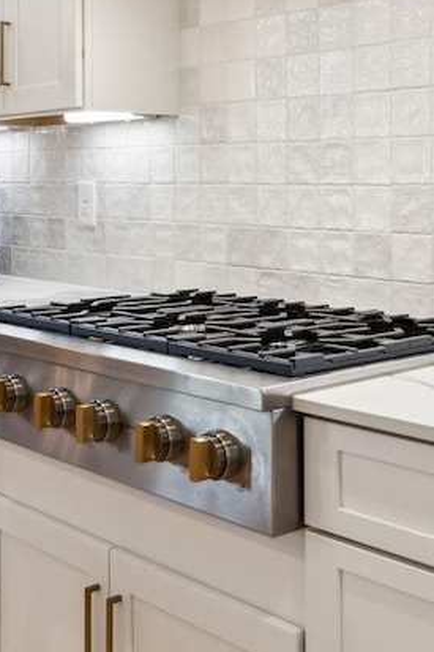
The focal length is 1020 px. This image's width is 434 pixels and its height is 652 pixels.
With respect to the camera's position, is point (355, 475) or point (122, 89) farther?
point (122, 89)

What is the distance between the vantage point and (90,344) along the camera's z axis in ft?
6.14

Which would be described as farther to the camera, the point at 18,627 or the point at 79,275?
the point at 79,275

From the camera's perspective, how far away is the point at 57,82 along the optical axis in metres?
2.42

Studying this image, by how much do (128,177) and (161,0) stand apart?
0.49 metres

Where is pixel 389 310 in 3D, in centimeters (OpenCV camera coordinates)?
(36, -4, 216)

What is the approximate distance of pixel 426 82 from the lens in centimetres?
201

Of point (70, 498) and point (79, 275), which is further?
point (79, 275)

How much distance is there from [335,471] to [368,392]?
125 millimetres

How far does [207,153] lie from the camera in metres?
2.50

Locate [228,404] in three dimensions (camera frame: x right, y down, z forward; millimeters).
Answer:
(16, 111, 1530)

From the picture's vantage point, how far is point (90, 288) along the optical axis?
286cm

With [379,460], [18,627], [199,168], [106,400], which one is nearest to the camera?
[379,460]

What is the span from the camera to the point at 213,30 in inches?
96.3

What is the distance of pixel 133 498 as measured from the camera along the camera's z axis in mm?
1801

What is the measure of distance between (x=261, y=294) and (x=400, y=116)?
0.57 meters

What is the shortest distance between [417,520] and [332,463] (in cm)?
15

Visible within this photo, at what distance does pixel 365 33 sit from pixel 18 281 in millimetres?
1403

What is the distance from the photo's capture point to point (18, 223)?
3.15 m

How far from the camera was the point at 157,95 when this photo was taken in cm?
251

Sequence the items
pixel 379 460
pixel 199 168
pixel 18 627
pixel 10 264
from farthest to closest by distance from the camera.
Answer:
pixel 10 264 → pixel 199 168 → pixel 18 627 → pixel 379 460

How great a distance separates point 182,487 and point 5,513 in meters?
0.62

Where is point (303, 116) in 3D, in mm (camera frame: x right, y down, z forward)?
(195, -468, 2254)
